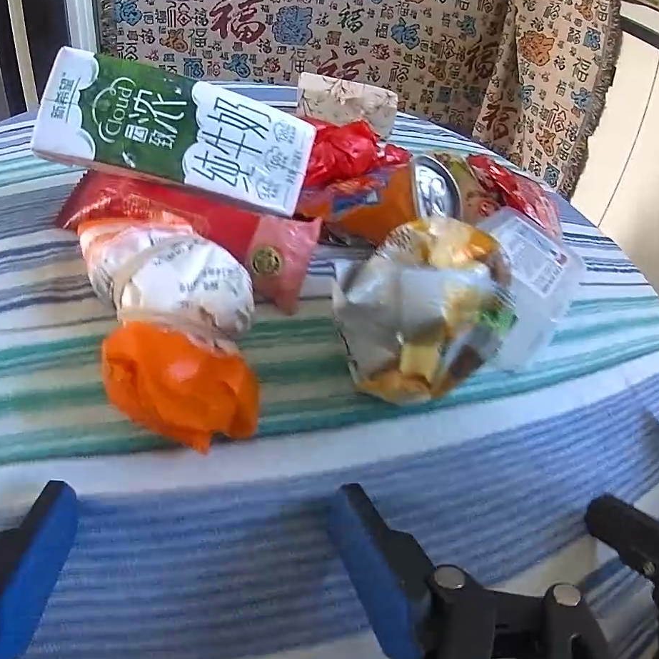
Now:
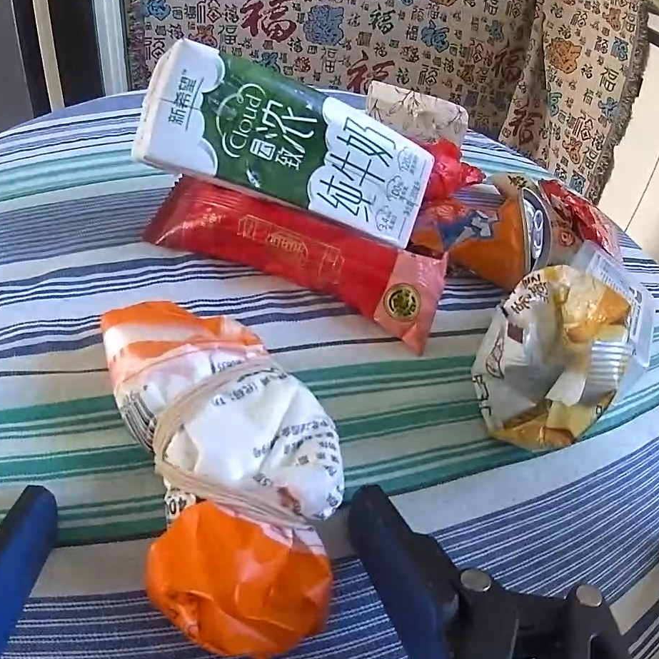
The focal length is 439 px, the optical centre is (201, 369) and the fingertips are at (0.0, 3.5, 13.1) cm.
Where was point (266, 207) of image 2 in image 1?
[148, 186]
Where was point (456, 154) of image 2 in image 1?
[370, 134]
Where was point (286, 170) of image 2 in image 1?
[160, 150]
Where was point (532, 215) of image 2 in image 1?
[432, 180]
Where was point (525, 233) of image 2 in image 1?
[417, 196]
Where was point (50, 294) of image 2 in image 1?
out of view
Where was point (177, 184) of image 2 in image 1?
[85, 176]
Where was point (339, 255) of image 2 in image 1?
[205, 222]
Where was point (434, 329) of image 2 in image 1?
[308, 292]
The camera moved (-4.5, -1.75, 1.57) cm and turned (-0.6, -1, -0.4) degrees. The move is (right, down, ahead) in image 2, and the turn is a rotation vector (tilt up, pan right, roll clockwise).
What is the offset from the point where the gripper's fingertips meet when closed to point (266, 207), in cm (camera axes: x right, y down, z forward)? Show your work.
In image 1: (148, 186)
Lens distortion: too large to triangulate
Estimated depth: about 15.7 cm
Right of the camera: about 2.5 cm
Down from the camera: about -6.2 cm
From the fingertips = (right, down, depth) - fingertips = (2.5, -6.2, 15.7) - (0.0, 3.5, 13.1) = (2.5, -9.7, 2.6) cm
Would closing now pinch that exact spot? no
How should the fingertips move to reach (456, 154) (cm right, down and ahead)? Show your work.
In image 1: (370, 134)
Lens distortion: too large to triangulate
Estimated depth: about 20.8 cm
Right of the camera: about 15.4 cm
Down from the camera: about -13.0 cm
From the fingertips = (right, down, depth) - fingertips = (15.4, -13.0, 20.8) - (0.0, 3.5, 13.1) = (15.4, -16.5, 7.7) cm
Would closing now pinch that exact spot? no
